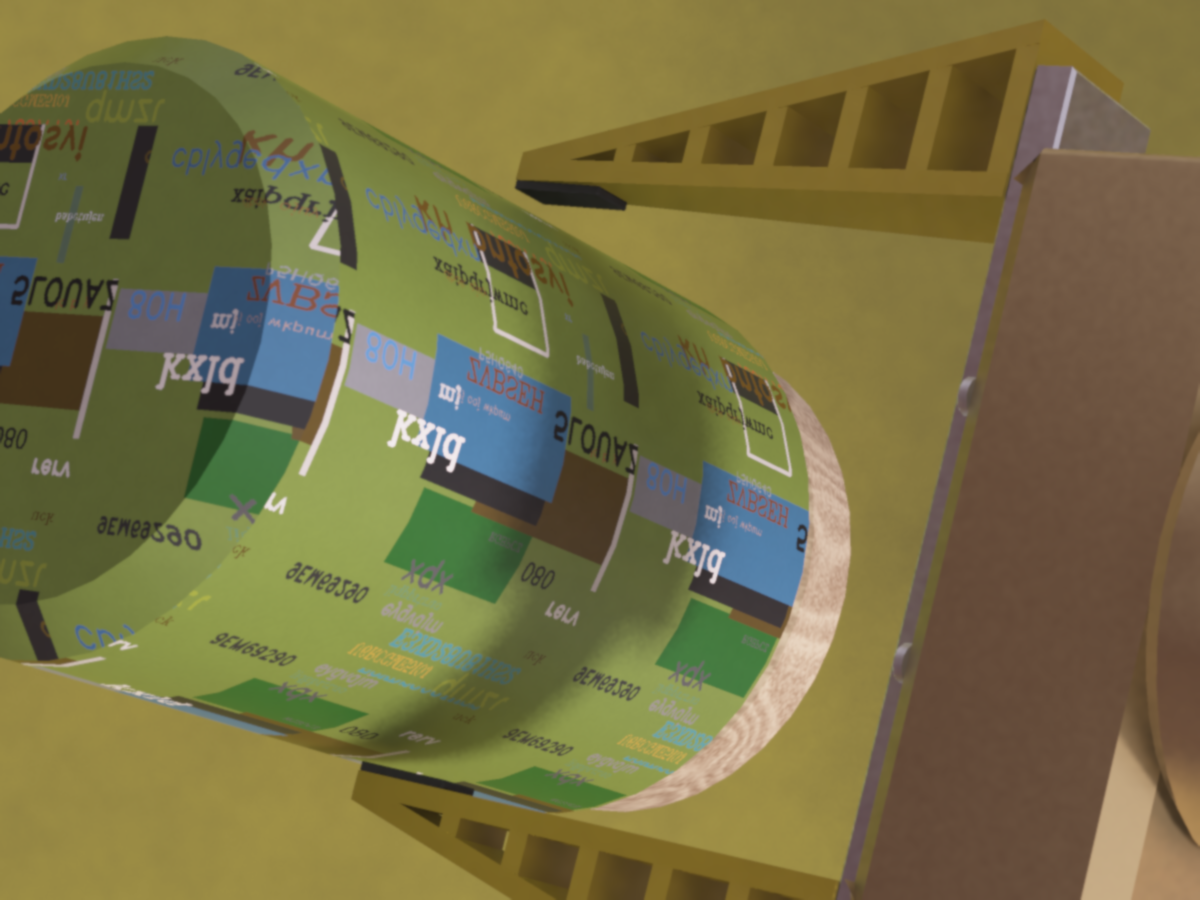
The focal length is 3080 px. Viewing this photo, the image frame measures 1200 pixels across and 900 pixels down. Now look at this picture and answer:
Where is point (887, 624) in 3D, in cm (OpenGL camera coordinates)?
(15.4, -9.3, -164.7)

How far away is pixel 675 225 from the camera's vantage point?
1.715 m

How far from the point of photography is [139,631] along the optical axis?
0.387 metres

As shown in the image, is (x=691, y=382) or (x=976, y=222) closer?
(x=976, y=222)

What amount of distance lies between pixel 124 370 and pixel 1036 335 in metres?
0.115

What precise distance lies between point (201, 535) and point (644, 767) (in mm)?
109

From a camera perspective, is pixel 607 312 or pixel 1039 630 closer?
pixel 1039 630

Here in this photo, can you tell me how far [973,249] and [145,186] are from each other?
134.5 centimetres

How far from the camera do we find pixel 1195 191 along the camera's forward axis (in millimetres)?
364

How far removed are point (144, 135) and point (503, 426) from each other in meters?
0.060

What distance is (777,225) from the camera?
67.59 inches

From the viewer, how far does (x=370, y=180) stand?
398 millimetres

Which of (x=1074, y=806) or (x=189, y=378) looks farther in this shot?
(x=189, y=378)

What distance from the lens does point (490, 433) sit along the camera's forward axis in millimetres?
406

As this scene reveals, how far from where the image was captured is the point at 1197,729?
34.0 cm

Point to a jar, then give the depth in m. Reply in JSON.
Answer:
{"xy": [385, 452], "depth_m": 0.391}

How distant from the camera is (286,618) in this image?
39.6 cm

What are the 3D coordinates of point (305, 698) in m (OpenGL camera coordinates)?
(-0.040, -0.034, -0.416)
